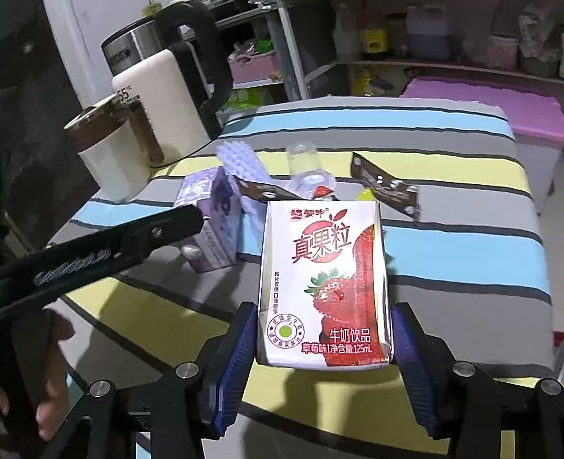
Which of the two, the strawberry milk carton at (325, 283) or the spot at (523, 104), is further from the camera? Format: JSON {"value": "spot at (523, 104)"}
Let me know the depth of the spot at (439, 121). [m] Format: JSON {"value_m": 0.310}
Which lies at a shorter distance from the camera: the spot at (105, 387) or the spot at (237, 46)? Format: JSON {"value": "spot at (105, 387)"}
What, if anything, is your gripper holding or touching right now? My gripper is holding a small red and white strawberry milk drink carton.
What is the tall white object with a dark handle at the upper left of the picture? A kettle or pitcher
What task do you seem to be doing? Picking up a drink carton
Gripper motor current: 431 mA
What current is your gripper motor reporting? 431 mA
What's the distance to the spot at (527, 340) from the camera position? [m] Format: JSON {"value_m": 0.122}
